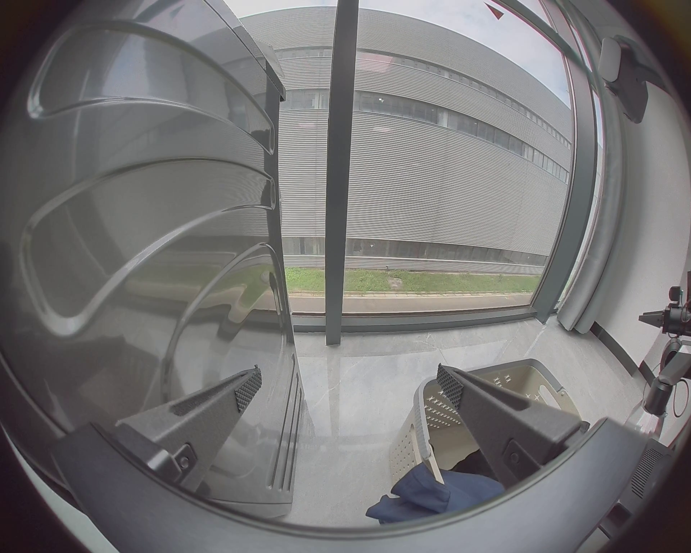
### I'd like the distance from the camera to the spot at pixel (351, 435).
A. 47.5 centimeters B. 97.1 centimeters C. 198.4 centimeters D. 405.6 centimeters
A

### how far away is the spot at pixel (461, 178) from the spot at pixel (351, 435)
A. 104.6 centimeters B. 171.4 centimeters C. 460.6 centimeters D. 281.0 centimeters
A

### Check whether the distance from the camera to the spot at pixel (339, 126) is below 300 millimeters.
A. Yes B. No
B

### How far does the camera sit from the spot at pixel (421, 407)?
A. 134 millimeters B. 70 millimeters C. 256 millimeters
C

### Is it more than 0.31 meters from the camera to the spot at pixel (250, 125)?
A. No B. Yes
A

